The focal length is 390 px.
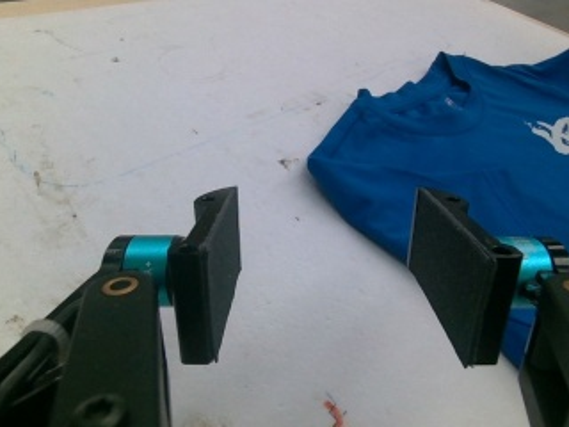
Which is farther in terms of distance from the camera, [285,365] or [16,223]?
[16,223]

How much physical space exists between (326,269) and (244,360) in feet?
0.188

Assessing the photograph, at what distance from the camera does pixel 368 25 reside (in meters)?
0.414

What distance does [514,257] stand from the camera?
0.238ft

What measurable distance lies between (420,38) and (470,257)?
1.327 ft

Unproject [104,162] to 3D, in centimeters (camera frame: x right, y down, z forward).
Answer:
(-9.7, -2.7, 20.8)

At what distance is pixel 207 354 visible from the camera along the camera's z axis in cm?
8.1

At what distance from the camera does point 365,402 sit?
0.469 feet

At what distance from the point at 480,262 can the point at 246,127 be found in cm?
19.6

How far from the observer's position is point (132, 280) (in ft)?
0.233

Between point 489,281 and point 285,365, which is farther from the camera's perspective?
point 285,365

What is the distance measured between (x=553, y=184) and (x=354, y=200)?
15.7 cm

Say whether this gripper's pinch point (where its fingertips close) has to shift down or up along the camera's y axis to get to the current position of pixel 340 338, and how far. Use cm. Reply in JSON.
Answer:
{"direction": "down", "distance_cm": 4.4}

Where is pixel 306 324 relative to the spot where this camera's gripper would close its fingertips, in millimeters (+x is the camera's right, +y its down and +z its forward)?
(-2, 39, 48)

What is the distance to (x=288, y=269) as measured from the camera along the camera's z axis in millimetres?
179

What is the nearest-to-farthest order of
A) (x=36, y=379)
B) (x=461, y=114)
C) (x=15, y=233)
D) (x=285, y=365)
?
(x=36, y=379) < (x=285, y=365) < (x=15, y=233) < (x=461, y=114)

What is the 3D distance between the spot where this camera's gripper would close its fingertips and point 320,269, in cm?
7.1

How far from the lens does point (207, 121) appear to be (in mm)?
247

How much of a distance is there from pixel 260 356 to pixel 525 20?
0.610 m

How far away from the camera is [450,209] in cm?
9.3

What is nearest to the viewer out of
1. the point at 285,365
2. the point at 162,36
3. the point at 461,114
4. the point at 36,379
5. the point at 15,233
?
the point at 36,379

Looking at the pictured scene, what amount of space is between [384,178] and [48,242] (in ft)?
0.560

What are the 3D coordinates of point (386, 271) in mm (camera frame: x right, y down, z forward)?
(50, 28, 187)

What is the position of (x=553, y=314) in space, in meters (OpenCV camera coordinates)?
(0.046, 0.017, 0.065)

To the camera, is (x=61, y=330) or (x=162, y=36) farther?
(x=162, y=36)

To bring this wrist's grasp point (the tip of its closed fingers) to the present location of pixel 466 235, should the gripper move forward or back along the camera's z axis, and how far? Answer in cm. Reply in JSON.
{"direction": "back", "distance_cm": 3.1}

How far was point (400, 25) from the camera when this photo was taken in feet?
1.414
